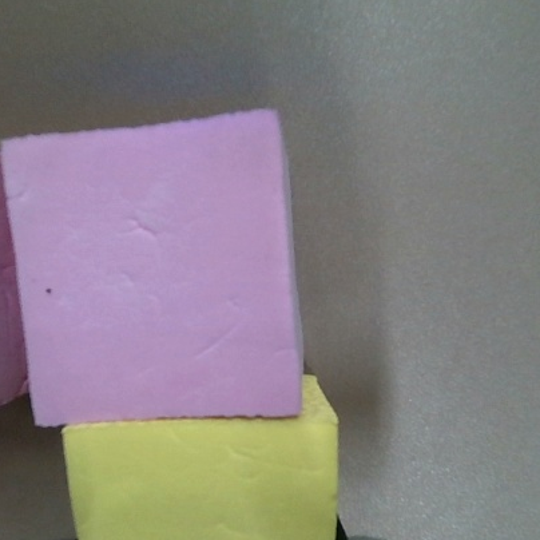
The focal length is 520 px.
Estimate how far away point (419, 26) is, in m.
0.156
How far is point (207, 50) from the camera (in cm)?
16.3
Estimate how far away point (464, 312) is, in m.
0.162
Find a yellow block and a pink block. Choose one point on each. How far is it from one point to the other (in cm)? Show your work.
Yellow block: pixel (205, 515), depth ≈ 11.2 cm
Pink block: pixel (154, 242), depth ≈ 10.7 cm
Gap in the image plane ≈ 5.9 cm
Depth gap = 11.2 − 10.7 = 0.5 cm
Distance = √(gap in the image plane² + depth gap²) = √(5.9² + 0.5²) = 5.9 cm
